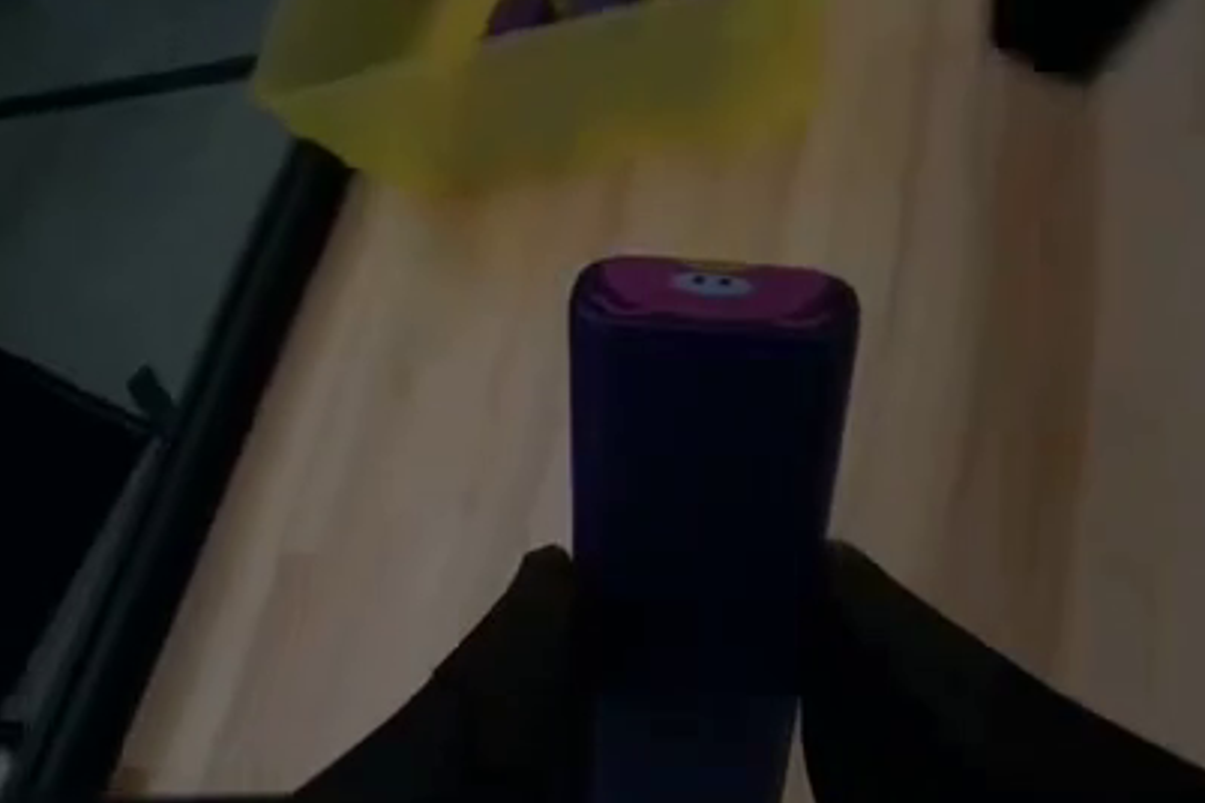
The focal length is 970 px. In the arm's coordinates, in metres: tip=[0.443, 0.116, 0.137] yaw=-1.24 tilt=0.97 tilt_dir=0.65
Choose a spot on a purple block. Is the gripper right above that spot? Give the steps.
Purple block: at (699, 528)
Spot straight below the gripper: (698, 597)
Error right in the image ≈ 0.007 m
Error up in the image ≈ -0.001 m
Image right, in the arm's axes = (cos(yaw), sin(yaw)) = (cos(-1.24), sin(-1.24)) = (0.325, -0.946)
Image up, in the arm's axes = (-sin(yaw), cos(yaw)) = (0.946, 0.325)
Move = error right × image right + error up × image up = 0.007 × (0.325, -0.946) + (-0.001) × (0.946, 0.325) = (0.001, -0.007) m
New position = tip + move = (0.443, 0.116) + (0.001, -0.007) = (0.444, 0.109) m
Distance to move = √(0.001² + (-0.007)²) = 0.007 m
Lined up (within 0.02 m)? 0.007 < 0.02, so yes
